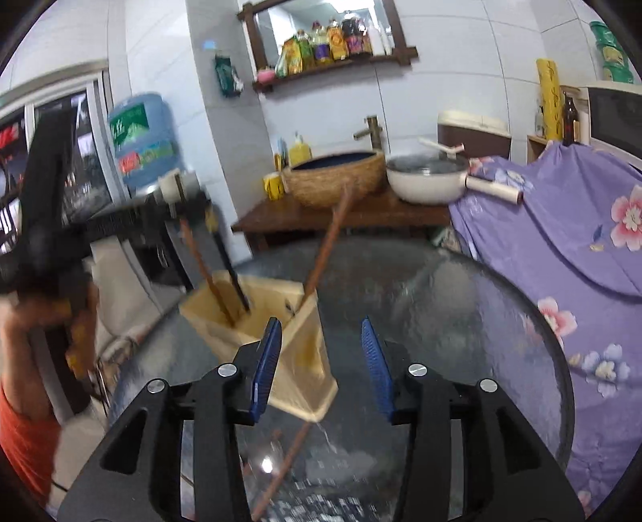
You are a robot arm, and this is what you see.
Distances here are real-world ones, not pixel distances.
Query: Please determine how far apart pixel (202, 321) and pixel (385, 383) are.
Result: 18.7 cm
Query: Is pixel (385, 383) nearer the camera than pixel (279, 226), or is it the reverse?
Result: Pixel (385, 383)
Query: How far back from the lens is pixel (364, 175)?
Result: 75.4 cm
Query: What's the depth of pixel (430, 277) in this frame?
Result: 43.3 cm
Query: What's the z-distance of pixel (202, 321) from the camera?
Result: 20.6 cm
